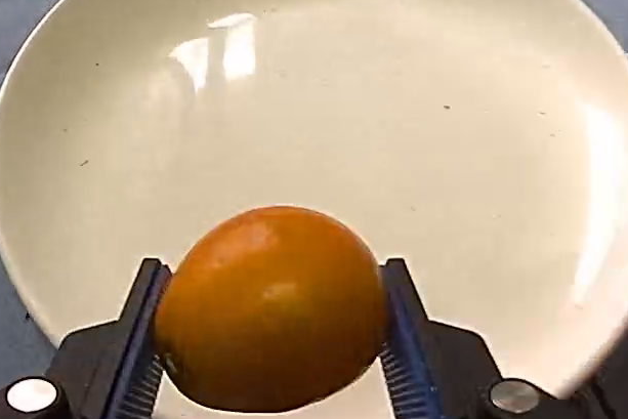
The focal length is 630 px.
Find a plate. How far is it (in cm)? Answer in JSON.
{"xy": [384, 71], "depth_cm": 27.0}
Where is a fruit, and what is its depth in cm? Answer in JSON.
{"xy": [270, 316], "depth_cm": 9.4}
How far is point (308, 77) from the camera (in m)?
0.268
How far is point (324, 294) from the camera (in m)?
0.098
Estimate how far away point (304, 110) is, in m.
0.257
